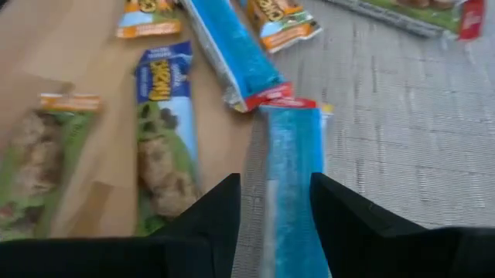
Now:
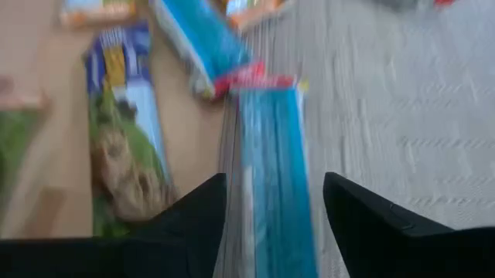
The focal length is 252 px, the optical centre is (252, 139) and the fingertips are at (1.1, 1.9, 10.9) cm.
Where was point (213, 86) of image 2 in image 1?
[245, 104]
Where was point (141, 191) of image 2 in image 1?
[178, 192]
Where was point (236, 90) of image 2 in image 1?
[265, 109]
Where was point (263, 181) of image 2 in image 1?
[286, 193]
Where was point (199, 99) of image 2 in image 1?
[231, 113]
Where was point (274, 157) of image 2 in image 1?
[297, 172]
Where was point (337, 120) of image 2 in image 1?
[356, 144]
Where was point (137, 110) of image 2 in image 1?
[178, 121]
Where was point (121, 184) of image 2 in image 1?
[161, 184]
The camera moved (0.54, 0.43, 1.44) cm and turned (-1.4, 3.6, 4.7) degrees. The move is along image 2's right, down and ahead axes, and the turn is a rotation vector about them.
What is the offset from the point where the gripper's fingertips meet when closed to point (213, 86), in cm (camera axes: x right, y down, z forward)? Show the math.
Match in image 1: (245, 104)
Lens distortion: small
With the camera's turn undone = (245, 104) rotated by (1.4, -3.6, -4.7) degrees = (226, 99)
Disparity in x = 226 - 213 = 13 px
Pixels from centre = 226 - 252 = -26 px
Depth = (focal length · move right - pixels from centre · move ahead) / disparity = (252 · 0.54 - (-26) · 1.44) / 13 = (136.08 - (-37.44)) / 13 = 173.52 / 13 = 13.3 cm
Right of the camera = (x - centre x) · depth / focal length = (213 - 252) · 13.3 / 252 = -2.1 cm
Down from the camera = (y - centre y) · depth / focal length = (86 - 139) · 13.3 / 252 = -2.8 cm
From the fingertips = (right, down, depth) - fingertips = (-2.1, -2.8, 13.3) - (1.1, 1.9, 10.9) = (-3.2, -4.7, 2.4) cm
If I closed now, would that point be between the fingertips? no
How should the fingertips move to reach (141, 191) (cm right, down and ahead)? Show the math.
Match in image 1: (178, 192)
Lens distortion: small
With the camera's turn undone = (178, 192) rotated by (1.4, -3.6, -4.7) degrees = (165, 193)
Disparity in x = 165 - 141 = 24 px
Pixels from centre = 165 - 252 = -87 px
Depth = (focal length · move right - pixels from centre · move ahead) / disparity = (252 · 0.54 - (-87) · 1.44) / 24 = (136.08 - (-125.28)) / 24 = 261.36 / 24 = 10.9 cm
Right of the camera = (x - centre x) · depth / focal length = (141 - 252) · 10.9 / 252 = -4.8 cm
Down from the camera = (y - centre y) · depth / focal length = (191 - 139) · 10.9 / 252 = 2.2 cm
From the fingertips = (right, down, depth) - fingertips = (-4.8, 2.2, 10.9) - (1.1, 1.9, 10.9) = (-5.9, 0.3, 0.0) cm
If I closed now, would that point be between the fingertips? no
